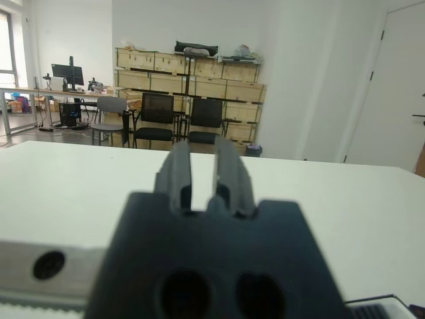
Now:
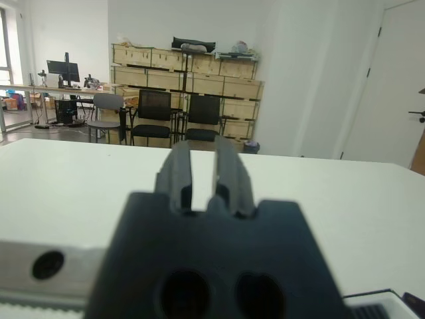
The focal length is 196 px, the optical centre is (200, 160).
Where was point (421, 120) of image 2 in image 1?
[424, 123]
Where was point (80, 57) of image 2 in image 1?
[84, 60]
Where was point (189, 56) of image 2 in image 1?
[192, 59]
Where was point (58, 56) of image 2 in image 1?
[63, 60]
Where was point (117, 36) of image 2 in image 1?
[121, 40]
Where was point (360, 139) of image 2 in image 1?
[364, 142]
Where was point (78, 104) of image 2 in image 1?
[81, 107]
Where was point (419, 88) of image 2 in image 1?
[421, 91]
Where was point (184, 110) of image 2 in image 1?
[187, 113]
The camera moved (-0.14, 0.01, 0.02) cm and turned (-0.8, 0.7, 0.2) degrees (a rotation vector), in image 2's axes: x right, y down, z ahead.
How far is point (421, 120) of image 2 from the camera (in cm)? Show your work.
Same point in image 1: (424, 123)
Lens distortion: too large to triangulate
Depth by eye ≈ 150.4 cm
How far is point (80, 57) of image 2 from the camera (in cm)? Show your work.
Same point in image 1: (84, 60)
Lens distortion: small
Corrected for the turn = (84, 60) rotated by (0.8, -0.7, -0.2) degrees = (80, 56)
Disparity in y = 56 − 57 = -1 px, too small to triangulate
Depth by eye ≈ 377.1 cm
